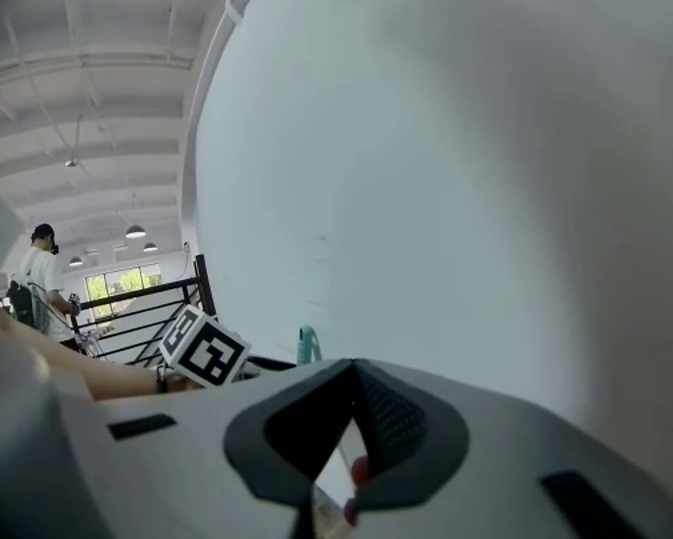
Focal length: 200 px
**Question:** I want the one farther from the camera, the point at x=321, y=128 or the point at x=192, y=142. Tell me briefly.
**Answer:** The point at x=192, y=142 sits farther back.

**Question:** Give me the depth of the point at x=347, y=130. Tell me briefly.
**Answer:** Roughly 20.5 cm from the viewpoint.

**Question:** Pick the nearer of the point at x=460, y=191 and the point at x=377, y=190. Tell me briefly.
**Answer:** The point at x=460, y=191 is closest.

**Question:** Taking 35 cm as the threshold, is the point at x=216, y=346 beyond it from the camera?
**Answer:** no

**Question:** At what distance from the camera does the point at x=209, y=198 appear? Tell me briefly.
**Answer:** The point at x=209, y=198 sits about 85.0 cm away.

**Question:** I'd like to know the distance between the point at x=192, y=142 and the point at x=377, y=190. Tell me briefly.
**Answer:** Close to 192.3 cm.

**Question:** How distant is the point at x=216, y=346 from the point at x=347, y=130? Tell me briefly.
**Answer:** About 28.7 cm apart.

